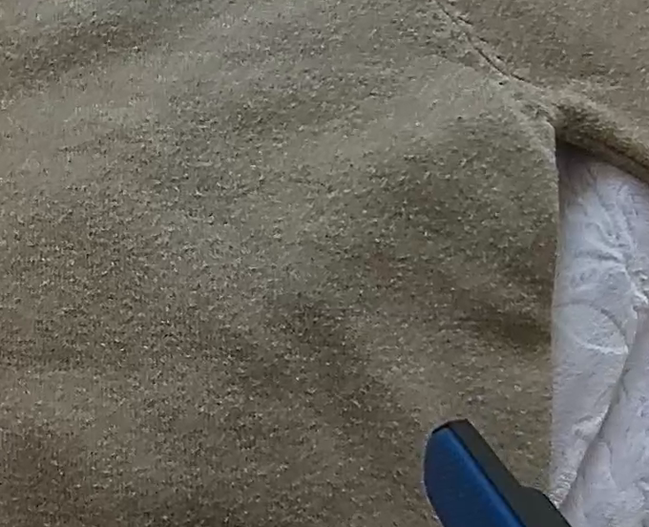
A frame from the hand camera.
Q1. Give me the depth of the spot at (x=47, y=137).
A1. 0.202 m

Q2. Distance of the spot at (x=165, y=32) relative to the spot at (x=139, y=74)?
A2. 0.021 m

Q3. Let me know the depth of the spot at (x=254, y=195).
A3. 0.199 m

